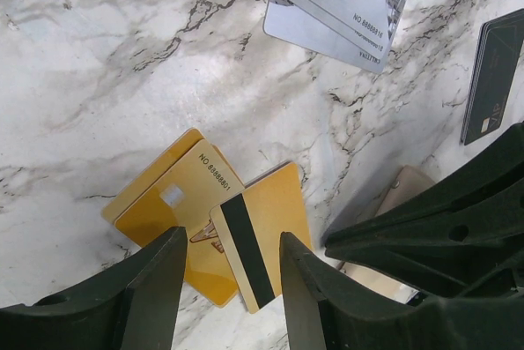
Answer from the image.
If you stood facing the lens, would the black card at (501, 37) be on your right compared to the pale silver card at (288, 24)?
1. no 2. yes
1
If two balls were rolled at equal speed straight from the camera, one to the black card at (501, 37) and one to the pale silver card at (288, 24), which object would be hit first, the pale silver card at (288, 24) or the black card at (501, 37)?
1. the pale silver card 2. the black card
1
For a time-of-flight sensor at the lens, would the black card at (501, 37) or the pale silver card at (288, 24) return its echo earlier? Select the black card at (501, 37) or the pale silver card at (288, 24).
1. the pale silver card 2. the black card
1
If the gold card at (251, 222) were stacked directly on top of the black card at (501, 37), which way would the gold card at (251, 222) have to shift sideways in the image: right or left?
1. left 2. right
2
If a printer prints this photo starting from its bottom edge, which of the black card at (501, 37) or the gold card at (251, 222) gets printed first?
1. the black card 2. the gold card
2
